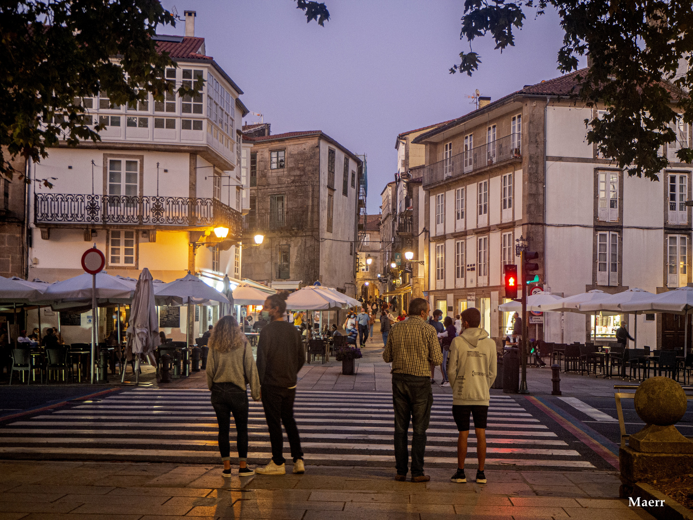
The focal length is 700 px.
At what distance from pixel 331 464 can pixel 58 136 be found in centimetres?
2588

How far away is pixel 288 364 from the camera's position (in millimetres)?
7277

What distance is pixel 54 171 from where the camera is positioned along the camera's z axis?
2859 centimetres

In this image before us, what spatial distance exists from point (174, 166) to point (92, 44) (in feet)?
65.7

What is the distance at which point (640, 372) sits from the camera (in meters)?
24.3

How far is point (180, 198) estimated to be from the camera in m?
28.9

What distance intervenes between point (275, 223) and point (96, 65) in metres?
39.4

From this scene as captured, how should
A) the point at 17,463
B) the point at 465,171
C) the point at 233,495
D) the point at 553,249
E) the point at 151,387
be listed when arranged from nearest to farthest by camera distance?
1. the point at 233,495
2. the point at 17,463
3. the point at 151,387
4. the point at 553,249
5. the point at 465,171

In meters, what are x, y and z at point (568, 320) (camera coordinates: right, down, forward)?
(10.40, 2.83, 32.84)

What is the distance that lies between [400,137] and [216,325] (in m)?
59.8

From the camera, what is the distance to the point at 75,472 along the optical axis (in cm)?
735

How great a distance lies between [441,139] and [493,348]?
37152 mm

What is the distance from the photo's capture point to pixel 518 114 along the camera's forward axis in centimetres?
3534

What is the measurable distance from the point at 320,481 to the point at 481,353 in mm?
2102

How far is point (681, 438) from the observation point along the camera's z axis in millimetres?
6629

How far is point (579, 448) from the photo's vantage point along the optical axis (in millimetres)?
9562

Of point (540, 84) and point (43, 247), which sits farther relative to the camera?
point (540, 84)

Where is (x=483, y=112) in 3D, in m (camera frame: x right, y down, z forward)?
(7.22, -7.75, 36.88)

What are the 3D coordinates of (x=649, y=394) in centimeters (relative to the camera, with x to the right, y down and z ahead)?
(284, 126, 658)

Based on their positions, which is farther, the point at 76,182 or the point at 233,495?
the point at 76,182

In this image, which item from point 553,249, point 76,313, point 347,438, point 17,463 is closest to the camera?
point 17,463

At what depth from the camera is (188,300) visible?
19.7 meters

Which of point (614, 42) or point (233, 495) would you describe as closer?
point (233, 495)
